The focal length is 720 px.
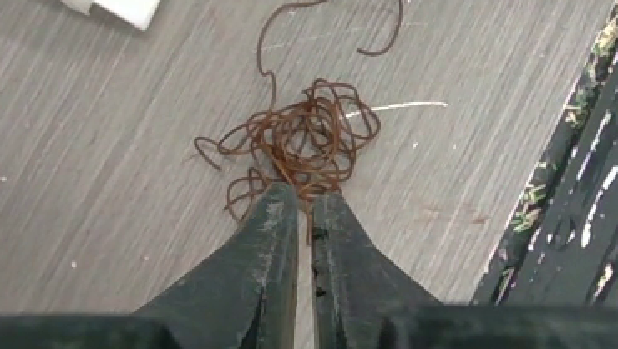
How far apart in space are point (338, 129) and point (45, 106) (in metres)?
0.189

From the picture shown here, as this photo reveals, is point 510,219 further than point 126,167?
No

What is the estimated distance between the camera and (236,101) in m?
0.446

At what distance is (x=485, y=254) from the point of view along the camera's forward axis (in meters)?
0.418

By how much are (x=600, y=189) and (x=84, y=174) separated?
30.9 centimetres

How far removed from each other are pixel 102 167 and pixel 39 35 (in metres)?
0.101

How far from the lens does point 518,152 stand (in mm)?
423

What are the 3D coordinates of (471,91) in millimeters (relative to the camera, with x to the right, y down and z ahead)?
(98, -51, 431)

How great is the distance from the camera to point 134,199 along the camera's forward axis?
1.461 ft

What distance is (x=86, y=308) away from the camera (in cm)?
43.9

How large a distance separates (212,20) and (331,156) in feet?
0.383

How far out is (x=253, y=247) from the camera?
10.7 centimetres

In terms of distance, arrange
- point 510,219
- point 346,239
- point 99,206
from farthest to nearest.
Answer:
point 99,206 > point 510,219 > point 346,239

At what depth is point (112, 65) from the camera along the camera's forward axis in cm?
45.9

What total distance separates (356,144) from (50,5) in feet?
0.734

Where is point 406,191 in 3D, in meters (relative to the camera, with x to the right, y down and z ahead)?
(0.058, 0.009, 0.427)

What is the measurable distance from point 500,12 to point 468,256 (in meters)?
0.149

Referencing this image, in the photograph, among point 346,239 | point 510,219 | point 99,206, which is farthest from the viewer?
point 99,206

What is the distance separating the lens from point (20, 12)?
47.2 cm

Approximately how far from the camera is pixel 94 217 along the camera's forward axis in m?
0.446

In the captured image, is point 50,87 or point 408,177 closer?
point 408,177

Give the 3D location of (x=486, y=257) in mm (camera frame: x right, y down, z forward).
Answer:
(102, 47, 418)

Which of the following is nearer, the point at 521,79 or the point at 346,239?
the point at 346,239
